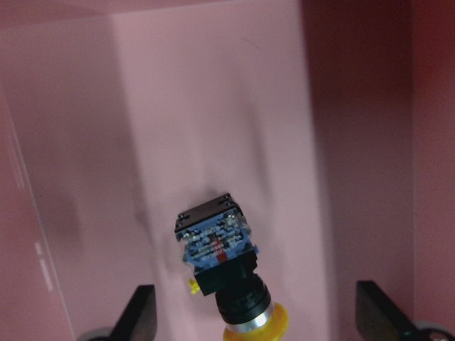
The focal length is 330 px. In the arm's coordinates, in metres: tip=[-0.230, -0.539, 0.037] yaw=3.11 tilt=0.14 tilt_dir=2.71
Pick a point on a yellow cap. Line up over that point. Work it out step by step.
Yellow cap: at (277, 320)
Going straight down, the gripper lands at: (250, 281)
Offset right in the image ≈ 0.015 m
Offset up in the image ≈ -0.026 m
Image right, in the arm's axes = (cos(yaw), sin(yaw)) = (cos(3.11), sin(3.11)) = (-1.000, 0.032)
Image up, in the arm's axes = (-sin(yaw), cos(yaw)) = (-0.032, -1.000)
Move = offset right × image right + offset up × image up = 0.015 × (-1.000, 0.032) + (-0.026) × (-0.032, -1.000) = (-0.014, 0.026) m
New position = tip + move = (-0.230, -0.539) + (-0.014, 0.026) = (-0.244, -0.513) m
Length of the move = √((-0.014)² + 0.026²) = 0.030 m
Lined up before the move (within 0.02 m)? 0.030 ≥ 0.02, so no
